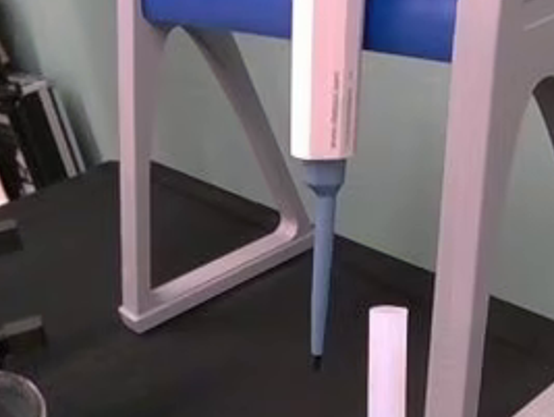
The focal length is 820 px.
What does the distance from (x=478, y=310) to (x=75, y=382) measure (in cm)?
30.4

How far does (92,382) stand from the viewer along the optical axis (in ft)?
1.736

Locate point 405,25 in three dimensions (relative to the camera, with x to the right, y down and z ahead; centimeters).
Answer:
(5.4, -7.6, 34.1)

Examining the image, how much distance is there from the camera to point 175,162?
1485 millimetres

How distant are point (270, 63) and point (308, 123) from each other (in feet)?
2.575

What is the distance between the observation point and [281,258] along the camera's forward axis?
62.4cm

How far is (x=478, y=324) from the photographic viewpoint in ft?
1.081

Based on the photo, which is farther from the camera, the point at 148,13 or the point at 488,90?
the point at 148,13

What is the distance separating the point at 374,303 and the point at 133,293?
164 millimetres

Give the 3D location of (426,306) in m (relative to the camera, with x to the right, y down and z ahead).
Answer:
(0.099, 0.065, 0.533)

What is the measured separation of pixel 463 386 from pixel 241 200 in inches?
17.18

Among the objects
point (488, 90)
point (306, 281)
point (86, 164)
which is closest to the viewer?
point (488, 90)

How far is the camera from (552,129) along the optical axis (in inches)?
13.97

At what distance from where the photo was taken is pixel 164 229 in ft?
2.369

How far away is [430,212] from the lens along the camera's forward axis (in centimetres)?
95.2

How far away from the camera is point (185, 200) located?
771 mm

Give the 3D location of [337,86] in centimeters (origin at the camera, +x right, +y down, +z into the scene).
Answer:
(2.6, -5.2, 35.0)

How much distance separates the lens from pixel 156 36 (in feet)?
1.713

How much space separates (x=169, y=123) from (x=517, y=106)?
3.867ft

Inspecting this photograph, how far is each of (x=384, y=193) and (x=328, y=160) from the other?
656 millimetres

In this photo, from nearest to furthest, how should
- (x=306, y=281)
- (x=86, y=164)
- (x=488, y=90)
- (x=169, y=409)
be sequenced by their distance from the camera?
1. (x=488, y=90)
2. (x=169, y=409)
3. (x=306, y=281)
4. (x=86, y=164)

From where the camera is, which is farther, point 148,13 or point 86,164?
point 86,164

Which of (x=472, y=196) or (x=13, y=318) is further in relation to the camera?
(x=13, y=318)
